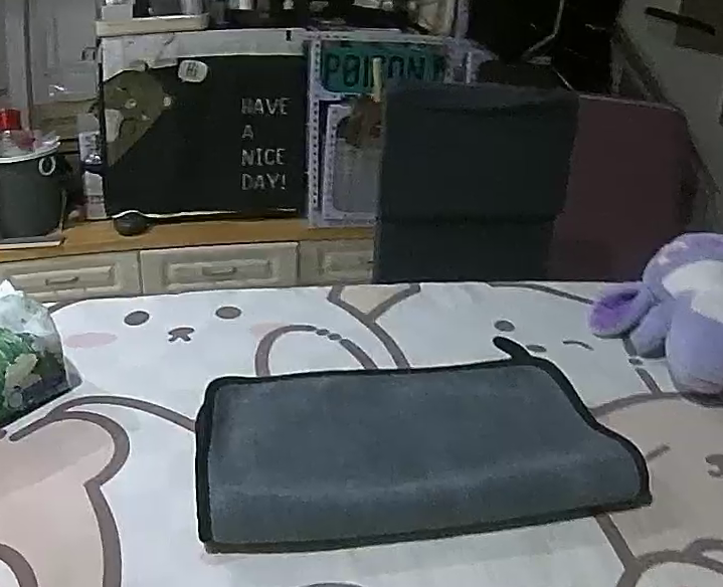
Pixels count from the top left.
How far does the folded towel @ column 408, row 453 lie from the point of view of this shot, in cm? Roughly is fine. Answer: 51
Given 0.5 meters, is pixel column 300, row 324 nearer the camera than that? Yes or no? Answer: no
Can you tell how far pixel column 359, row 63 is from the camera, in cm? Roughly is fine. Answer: 213
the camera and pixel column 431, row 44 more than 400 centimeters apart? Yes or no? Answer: no
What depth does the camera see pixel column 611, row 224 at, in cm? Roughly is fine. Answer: 217
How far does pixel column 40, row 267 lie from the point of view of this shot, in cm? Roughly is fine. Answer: 219
